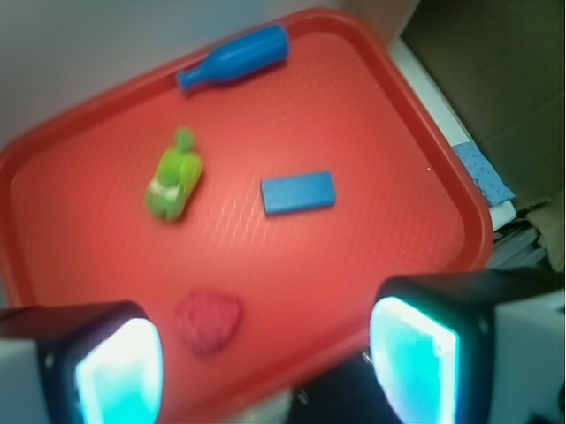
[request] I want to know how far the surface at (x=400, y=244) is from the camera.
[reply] 10 inches
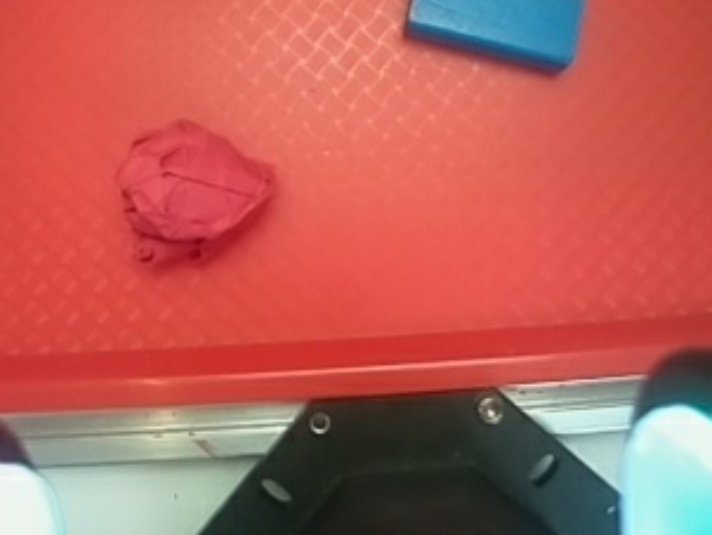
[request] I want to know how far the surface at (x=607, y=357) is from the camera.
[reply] 11 inches
